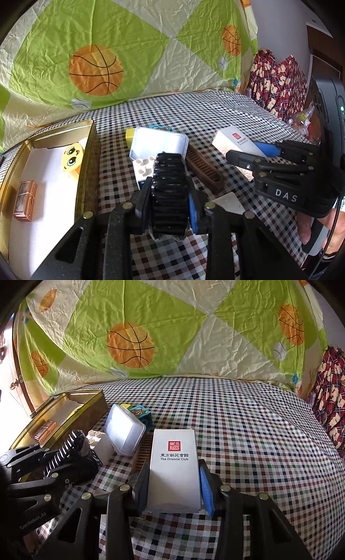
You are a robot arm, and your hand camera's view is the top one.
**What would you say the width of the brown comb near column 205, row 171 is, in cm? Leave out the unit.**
2.7

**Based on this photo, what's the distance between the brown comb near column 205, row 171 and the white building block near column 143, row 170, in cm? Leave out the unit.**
8.6

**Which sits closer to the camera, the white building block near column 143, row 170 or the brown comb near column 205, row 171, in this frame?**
white building block

